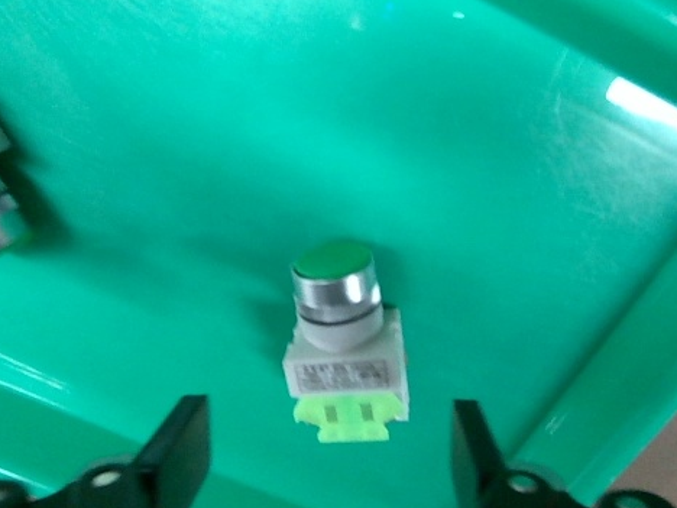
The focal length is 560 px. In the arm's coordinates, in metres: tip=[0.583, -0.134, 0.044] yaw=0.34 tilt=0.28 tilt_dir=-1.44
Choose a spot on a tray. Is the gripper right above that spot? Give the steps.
Tray: pixel (505, 125)
Going straight down, the gripper lands at: (336, 401)
Error right in the picture ≈ 0.054 m
Error up in the picture ≈ 0.085 m
Picture right, in the arm's axes = (cos(yaw), sin(yaw)) = (cos(0.34), sin(0.34)) = (0.943, 0.333)
Picture up, in the arm's axes = (-sin(yaw), cos(yaw)) = (-0.333, 0.943)
Move = error right × picture right + error up × picture up = 0.054 × (0.943, 0.333) + 0.085 × (-0.333, 0.943) = (0.023, 0.098) m
New position = tip + move = (0.583, -0.134) + (0.023, 0.098) = (0.606, -0.036) m
Length of the move = √(0.023² + 0.098²) = 0.101 m
Lined up (within 0.02 m)? 0.101 ≥ 0.02, so no
